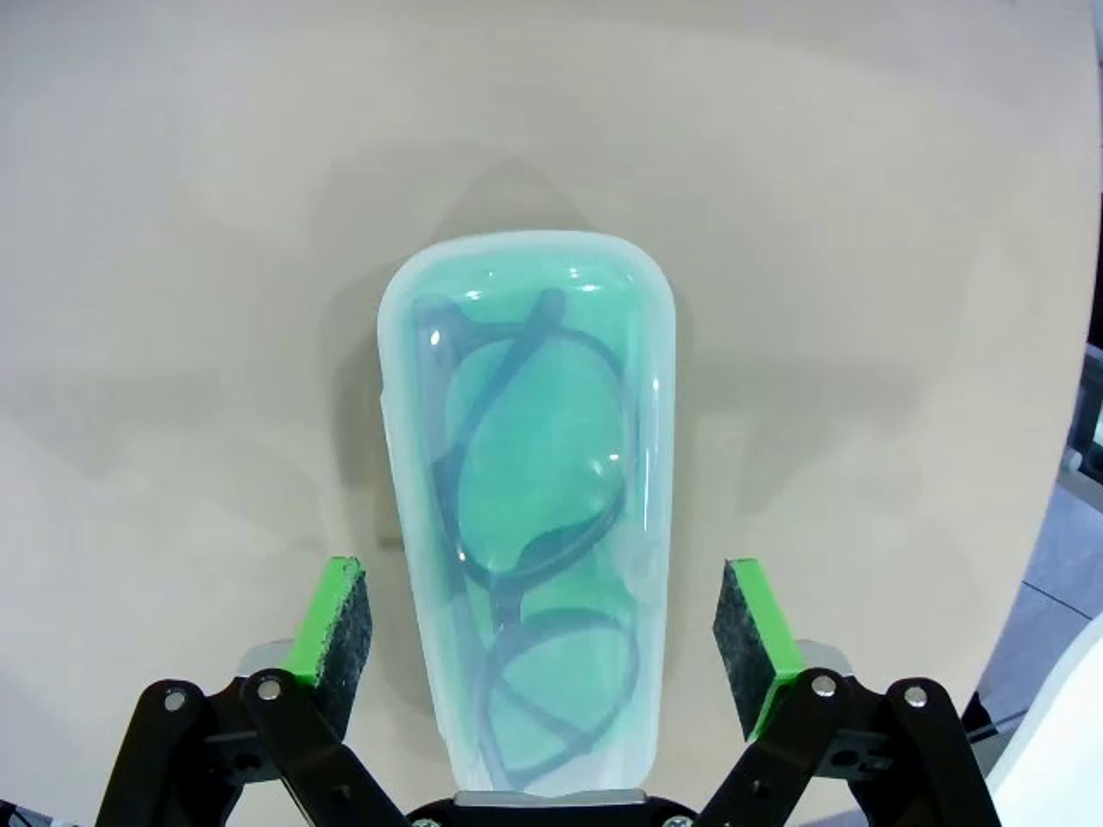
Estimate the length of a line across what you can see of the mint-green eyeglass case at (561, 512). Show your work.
Real span ≈ 6.6 cm
Endpoints: (400, 512), (669, 512)
Span in the image = 669 - 400 = 269 px
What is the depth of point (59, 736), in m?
0.177
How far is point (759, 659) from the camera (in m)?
0.106
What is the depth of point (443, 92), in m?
0.129
